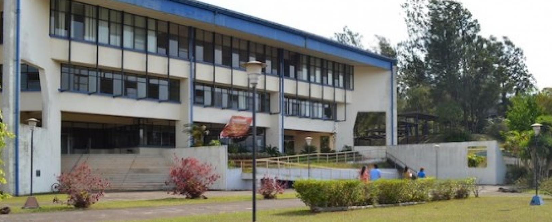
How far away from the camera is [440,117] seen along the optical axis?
221ft

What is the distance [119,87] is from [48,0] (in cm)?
720

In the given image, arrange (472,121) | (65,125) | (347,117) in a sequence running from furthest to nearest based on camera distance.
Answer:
(472,121) > (347,117) > (65,125)

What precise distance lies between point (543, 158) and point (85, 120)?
30.5 metres

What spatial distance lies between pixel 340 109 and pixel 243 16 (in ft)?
59.1

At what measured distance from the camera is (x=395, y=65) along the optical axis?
62175 mm

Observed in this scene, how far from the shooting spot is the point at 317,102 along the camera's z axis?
2296 inches

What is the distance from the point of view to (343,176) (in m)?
43.5

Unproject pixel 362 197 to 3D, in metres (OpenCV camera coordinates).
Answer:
(2.83, 2.80, 21.06)

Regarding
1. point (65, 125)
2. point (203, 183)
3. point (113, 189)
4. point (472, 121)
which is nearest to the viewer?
point (203, 183)

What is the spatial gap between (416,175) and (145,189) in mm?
20601

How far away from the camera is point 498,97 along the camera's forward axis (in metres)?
70.4

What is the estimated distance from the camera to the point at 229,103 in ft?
163

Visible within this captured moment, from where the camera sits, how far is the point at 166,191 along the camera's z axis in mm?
35958

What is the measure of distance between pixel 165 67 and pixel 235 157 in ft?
25.2

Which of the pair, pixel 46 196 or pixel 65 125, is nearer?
pixel 46 196

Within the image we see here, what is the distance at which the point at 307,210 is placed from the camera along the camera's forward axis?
20616 mm

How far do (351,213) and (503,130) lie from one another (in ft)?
181

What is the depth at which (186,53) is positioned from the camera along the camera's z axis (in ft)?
149

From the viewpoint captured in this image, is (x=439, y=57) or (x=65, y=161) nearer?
(x=65, y=161)

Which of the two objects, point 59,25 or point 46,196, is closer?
point 46,196

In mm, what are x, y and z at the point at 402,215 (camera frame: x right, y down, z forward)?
(3609, 2985, 18448)

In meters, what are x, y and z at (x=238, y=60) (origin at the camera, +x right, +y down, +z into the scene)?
(-2.83, -3.88, 49.52)
